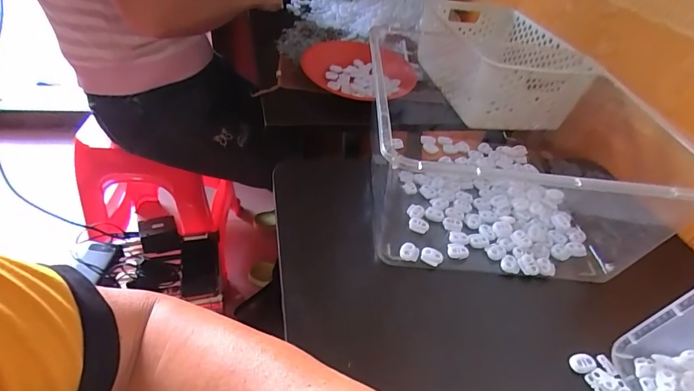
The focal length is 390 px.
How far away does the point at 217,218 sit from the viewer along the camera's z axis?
1382 millimetres

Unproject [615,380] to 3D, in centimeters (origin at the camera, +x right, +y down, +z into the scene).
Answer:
(22.5, 15.5, 32.5)

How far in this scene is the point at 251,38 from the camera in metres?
0.797

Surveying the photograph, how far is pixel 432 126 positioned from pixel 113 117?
625 millimetres

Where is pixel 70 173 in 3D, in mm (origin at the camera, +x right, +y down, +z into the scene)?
(-1162, -94, 1628)

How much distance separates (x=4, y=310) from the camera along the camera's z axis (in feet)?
0.672

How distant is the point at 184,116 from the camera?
790 millimetres

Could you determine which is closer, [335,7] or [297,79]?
[297,79]

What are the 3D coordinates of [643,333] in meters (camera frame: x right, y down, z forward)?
(0.245, 0.115, 0.321)

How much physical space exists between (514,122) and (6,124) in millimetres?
1863

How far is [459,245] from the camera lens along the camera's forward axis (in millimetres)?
416

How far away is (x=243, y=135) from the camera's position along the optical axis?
2.718 feet

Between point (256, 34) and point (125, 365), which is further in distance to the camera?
point (256, 34)

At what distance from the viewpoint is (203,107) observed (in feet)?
2.626

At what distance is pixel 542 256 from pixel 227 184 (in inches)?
43.68

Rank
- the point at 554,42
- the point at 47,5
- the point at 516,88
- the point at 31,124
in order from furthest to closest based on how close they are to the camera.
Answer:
the point at 31,124, the point at 47,5, the point at 516,88, the point at 554,42

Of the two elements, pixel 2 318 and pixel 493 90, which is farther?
pixel 493 90

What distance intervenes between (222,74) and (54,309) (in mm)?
643

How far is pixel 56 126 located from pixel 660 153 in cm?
190.2

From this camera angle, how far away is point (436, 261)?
0.397 metres

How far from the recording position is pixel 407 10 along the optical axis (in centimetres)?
101.5

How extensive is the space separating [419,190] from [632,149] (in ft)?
1.129

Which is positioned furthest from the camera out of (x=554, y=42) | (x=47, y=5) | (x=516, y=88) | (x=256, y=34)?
(x=256, y=34)
